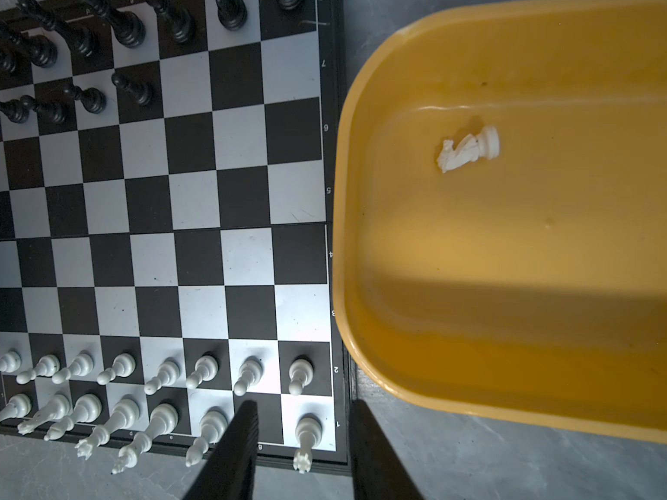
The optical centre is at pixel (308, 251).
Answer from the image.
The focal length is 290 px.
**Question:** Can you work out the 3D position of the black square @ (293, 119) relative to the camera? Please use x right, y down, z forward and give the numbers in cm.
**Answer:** -0.6, -7.6, 18.2

